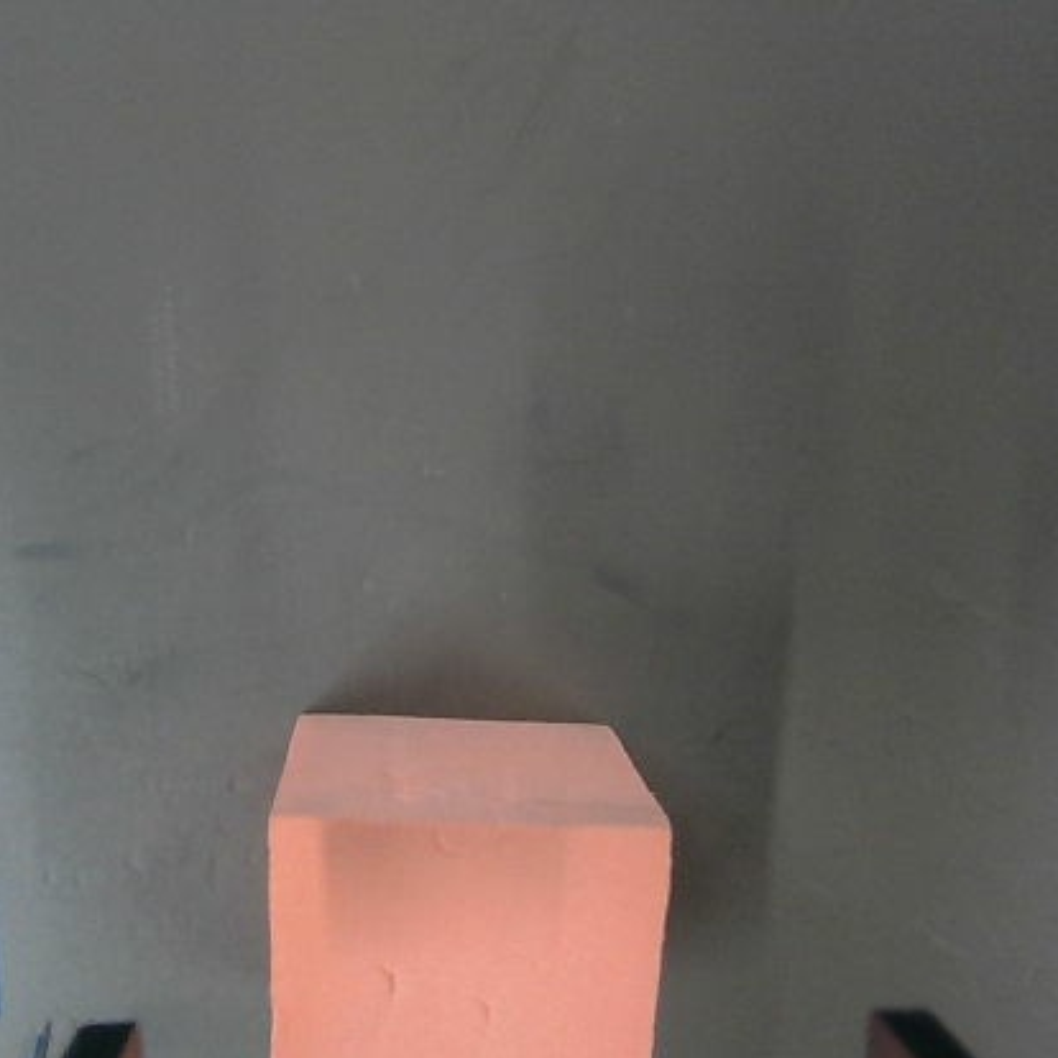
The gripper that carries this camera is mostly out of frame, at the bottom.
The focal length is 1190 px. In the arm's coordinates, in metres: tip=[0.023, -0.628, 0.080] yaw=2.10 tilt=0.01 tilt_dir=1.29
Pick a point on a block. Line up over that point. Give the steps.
Block: at (466, 985)
Where the gripper would land: (488, 982)
Gap right in the picture ≈ -0.003 m
Gap up in the picture ≈ -0.001 m
Picture right, in the arm's axes = (cos(yaw), sin(yaw)) = (cos(2.10), sin(2.10)) = (-0.505, 0.863)
Picture up, in the arm's axes = (-sin(yaw), cos(yaw)) = (-0.863, -0.505)
Move = gap right × picture right + gap up × picture up = -0.003 × (-0.505, 0.863) + (-0.001) × (-0.863, -0.505) = (0.002, -0.002) m
Goal = tip + move = (0.023, -0.628) + (0.002, -0.002) = (0.025, -0.630) m
Length of the move = √(0.002² + (-0.002)²) = 0.003 m
Lined up already (within 0.02 m)? 0.003 < 0.02, so yes
